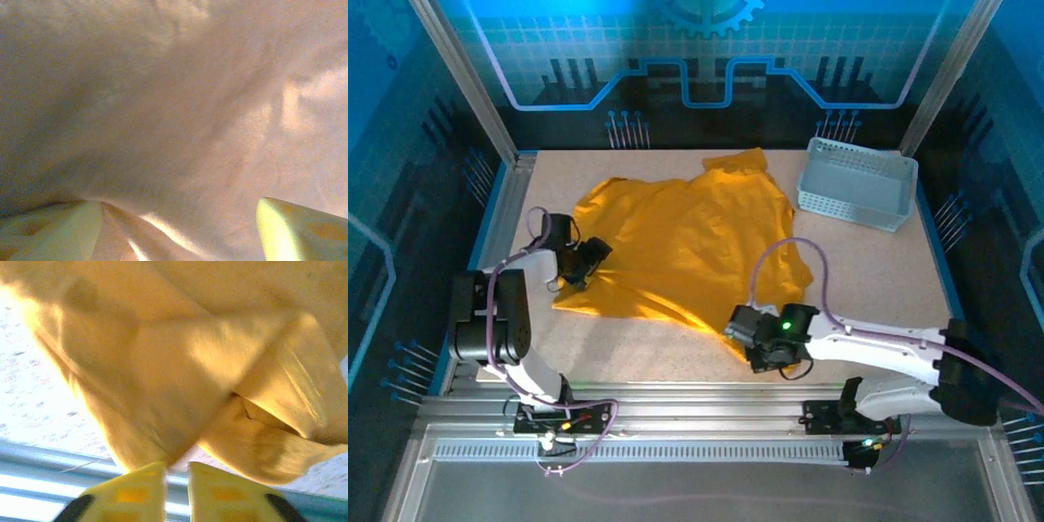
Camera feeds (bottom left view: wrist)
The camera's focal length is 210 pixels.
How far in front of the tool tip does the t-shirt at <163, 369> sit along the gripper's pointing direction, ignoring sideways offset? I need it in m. 0.045 metres forward.
